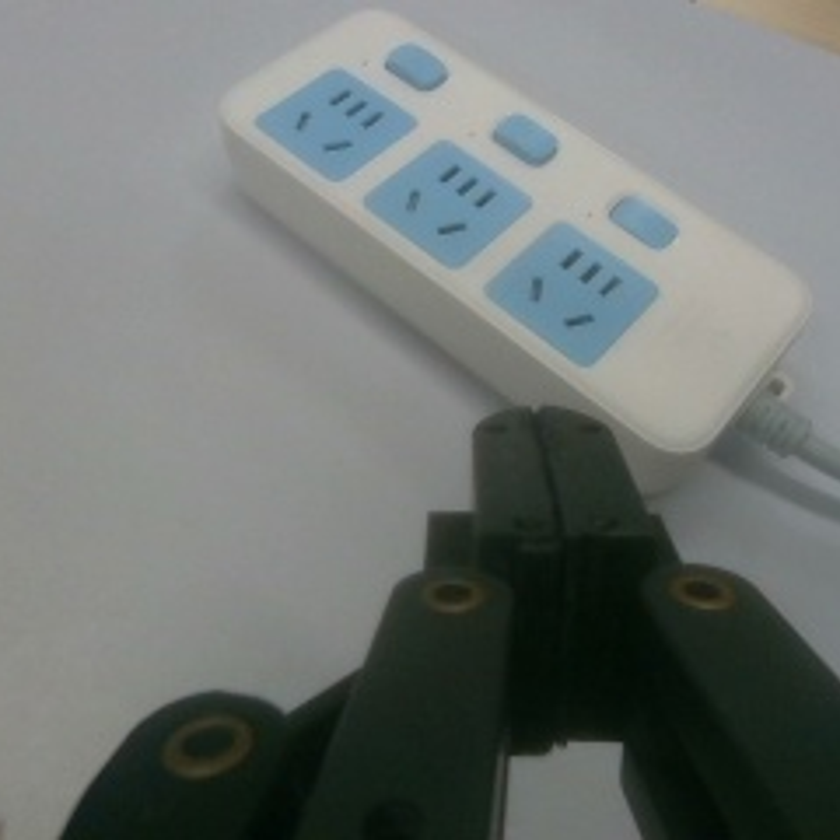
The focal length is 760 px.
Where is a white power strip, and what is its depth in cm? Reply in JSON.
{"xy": [607, 306], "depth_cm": 19.2}
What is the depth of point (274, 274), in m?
0.225
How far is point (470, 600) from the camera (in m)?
0.074
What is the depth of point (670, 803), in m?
0.067
